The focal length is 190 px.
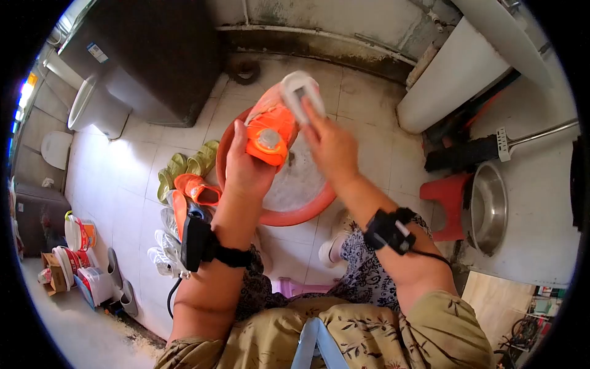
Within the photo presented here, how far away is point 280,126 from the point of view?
288mm

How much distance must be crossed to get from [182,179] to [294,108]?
61.3 centimetres

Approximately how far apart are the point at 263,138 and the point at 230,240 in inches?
5.83

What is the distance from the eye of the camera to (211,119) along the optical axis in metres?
0.826

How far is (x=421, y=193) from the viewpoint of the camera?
0.817 meters

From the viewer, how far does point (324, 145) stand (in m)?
0.280

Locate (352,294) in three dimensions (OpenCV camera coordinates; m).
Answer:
(0.120, 0.243, 0.353)

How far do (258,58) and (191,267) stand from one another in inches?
42.11

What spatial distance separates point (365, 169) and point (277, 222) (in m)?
0.465

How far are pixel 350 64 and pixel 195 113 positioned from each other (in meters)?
0.876

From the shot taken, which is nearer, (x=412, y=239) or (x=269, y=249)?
(x=412, y=239)

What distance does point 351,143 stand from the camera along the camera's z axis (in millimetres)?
287

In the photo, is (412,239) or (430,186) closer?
(412,239)

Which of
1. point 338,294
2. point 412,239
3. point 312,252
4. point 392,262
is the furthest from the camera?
point 312,252

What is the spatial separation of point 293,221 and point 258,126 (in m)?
0.443

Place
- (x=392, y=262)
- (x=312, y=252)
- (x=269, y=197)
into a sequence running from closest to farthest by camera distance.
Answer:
(x=392, y=262), (x=269, y=197), (x=312, y=252)

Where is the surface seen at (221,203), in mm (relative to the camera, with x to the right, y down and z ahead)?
(-106, 27, 248)

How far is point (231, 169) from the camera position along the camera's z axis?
0.247 m

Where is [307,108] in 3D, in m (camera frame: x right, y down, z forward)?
(0.014, -0.120, 0.287)

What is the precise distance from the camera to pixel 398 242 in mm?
209

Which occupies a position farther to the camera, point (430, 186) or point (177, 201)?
point (430, 186)

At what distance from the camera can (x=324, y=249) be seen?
0.702m

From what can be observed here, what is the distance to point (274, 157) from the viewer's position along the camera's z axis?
265 mm
